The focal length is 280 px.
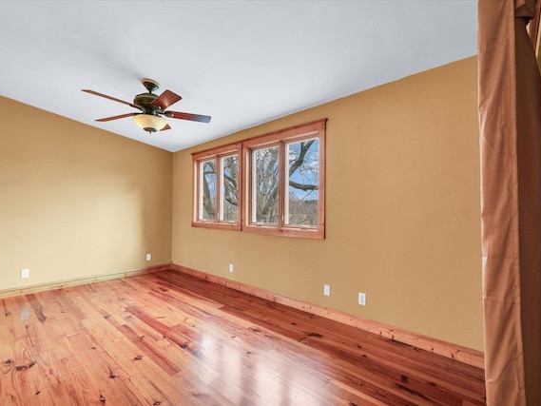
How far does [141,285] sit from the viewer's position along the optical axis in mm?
4317

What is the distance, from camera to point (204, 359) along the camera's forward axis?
2249mm

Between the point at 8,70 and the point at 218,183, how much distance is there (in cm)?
288

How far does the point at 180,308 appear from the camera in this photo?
3370 mm

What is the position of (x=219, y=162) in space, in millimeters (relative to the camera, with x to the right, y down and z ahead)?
(-876, -690, 4629)

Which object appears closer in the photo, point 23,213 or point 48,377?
point 48,377

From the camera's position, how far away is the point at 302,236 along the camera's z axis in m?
3.34

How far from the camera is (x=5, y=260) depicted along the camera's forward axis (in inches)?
143

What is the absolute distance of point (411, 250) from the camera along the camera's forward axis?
2.56 meters

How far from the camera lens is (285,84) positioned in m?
2.79

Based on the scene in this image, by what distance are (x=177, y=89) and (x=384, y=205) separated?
252 centimetres

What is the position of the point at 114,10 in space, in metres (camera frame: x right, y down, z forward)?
(-1.14, -1.40, 1.96)

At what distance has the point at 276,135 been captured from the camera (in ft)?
12.1

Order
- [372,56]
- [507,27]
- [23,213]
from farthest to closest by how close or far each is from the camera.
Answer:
[23,213] → [372,56] → [507,27]

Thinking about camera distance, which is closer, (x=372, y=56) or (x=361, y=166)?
(x=372, y=56)

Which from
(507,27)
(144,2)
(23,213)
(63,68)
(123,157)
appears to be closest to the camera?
(507,27)

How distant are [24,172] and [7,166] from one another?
193mm

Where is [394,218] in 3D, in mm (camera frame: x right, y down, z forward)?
(1164, 144, 2668)

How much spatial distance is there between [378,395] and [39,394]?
2.28 m

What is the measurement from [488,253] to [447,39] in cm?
183

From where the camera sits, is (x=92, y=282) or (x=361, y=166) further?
(x=92, y=282)

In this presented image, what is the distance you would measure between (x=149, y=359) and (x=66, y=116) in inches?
155

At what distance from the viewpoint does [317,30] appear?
200 cm
